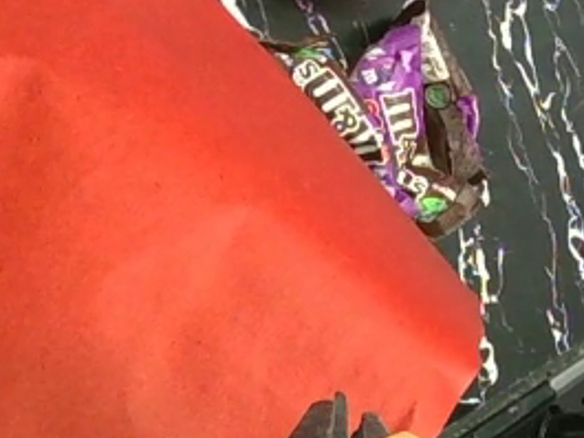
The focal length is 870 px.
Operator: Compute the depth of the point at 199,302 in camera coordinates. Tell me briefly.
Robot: About 0.192 m.
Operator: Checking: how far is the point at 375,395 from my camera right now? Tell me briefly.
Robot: Depth: 0.204 m.
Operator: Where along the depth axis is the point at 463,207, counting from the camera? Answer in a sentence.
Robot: The point at 463,207 sits about 0.538 m away.
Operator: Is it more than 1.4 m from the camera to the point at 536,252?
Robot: No
